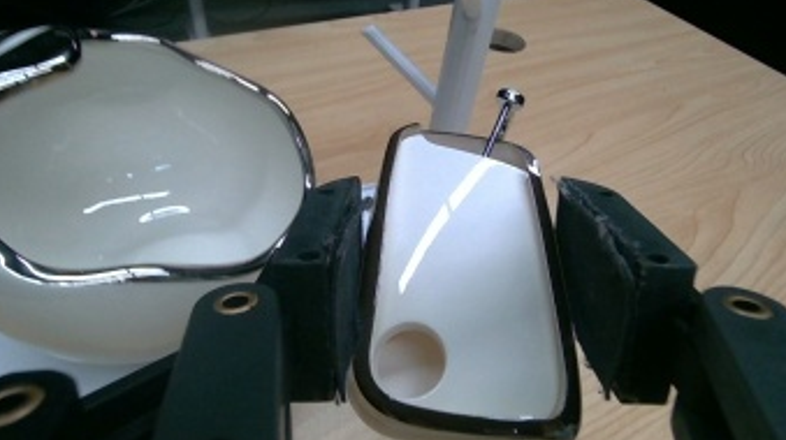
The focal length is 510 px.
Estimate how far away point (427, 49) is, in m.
0.461
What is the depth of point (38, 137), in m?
0.205
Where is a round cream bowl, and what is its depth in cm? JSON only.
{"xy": [119, 177], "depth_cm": 23.2}
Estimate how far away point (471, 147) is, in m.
0.122
